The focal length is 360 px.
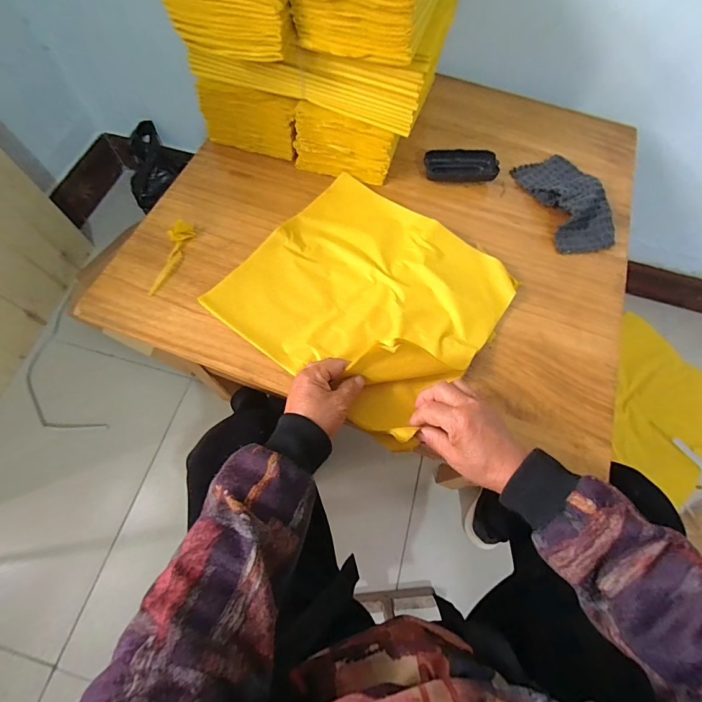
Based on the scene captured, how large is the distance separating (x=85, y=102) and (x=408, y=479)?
130.4 centimetres

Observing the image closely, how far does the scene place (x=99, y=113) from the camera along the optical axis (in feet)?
3.38

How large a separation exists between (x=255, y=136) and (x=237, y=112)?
0.04 metres

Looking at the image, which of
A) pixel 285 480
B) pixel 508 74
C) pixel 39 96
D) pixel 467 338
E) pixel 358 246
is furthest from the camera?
pixel 39 96

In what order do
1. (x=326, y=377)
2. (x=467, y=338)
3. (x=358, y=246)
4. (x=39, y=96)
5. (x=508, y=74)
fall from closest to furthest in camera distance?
(x=326, y=377) < (x=467, y=338) < (x=358, y=246) < (x=508, y=74) < (x=39, y=96)

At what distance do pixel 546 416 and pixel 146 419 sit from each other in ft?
2.88

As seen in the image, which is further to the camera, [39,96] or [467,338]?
[39,96]

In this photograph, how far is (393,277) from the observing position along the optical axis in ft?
1.60

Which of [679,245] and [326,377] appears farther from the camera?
[679,245]

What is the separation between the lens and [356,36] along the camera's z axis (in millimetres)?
399

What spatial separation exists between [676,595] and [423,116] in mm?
700

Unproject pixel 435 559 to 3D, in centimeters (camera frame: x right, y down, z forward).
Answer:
(17.9, 44.3, 77.5)

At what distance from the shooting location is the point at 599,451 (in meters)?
0.41

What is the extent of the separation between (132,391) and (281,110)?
29.29 inches

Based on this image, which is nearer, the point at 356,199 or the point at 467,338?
the point at 467,338

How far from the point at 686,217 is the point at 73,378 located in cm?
152.4

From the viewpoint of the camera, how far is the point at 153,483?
803mm

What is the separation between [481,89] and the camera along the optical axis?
0.67m

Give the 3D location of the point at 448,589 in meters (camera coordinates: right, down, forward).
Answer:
(0.200, 0.491, 0.751)

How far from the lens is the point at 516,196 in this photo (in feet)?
1.85

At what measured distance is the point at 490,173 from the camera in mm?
563

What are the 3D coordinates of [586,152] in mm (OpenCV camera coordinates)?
(388, -326, 600)

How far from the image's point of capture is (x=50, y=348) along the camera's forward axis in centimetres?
92.4
